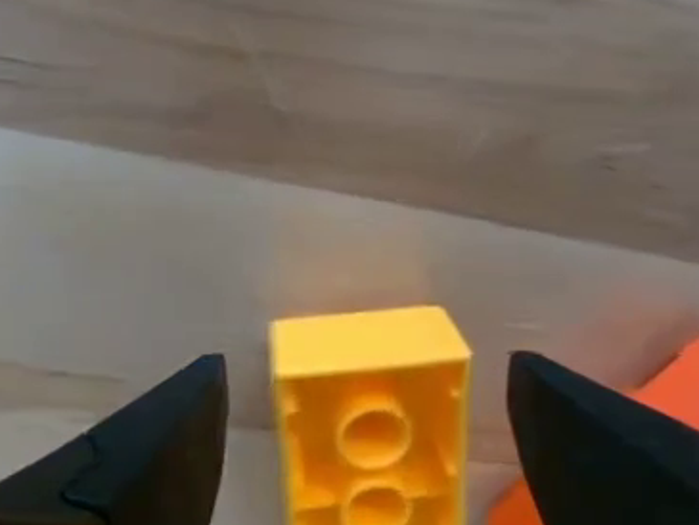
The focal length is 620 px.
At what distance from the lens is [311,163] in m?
0.110

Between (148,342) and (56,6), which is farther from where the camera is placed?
(148,342)

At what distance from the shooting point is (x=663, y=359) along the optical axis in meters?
0.134

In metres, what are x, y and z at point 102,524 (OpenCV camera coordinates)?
(-0.023, 0.025, 0.056)

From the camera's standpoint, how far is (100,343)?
117 millimetres

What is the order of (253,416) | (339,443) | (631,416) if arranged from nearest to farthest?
1. (631,416)
2. (339,443)
3. (253,416)

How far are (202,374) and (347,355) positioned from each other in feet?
0.078

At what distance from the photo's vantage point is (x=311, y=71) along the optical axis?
0.104 meters

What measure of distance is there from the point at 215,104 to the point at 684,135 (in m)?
0.085

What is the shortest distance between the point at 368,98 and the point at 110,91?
4.3 cm

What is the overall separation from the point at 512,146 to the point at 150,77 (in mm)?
64

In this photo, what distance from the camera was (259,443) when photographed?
0.426ft

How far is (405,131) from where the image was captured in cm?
11.0

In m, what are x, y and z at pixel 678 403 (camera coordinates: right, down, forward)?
(0.065, 0.028, 0.125)

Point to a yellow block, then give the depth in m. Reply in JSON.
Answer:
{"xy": [372, 443], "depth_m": 0.103}

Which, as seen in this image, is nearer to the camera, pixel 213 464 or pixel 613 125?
pixel 213 464

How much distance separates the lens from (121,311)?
0.115m

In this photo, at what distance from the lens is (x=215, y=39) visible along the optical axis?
0.100 meters
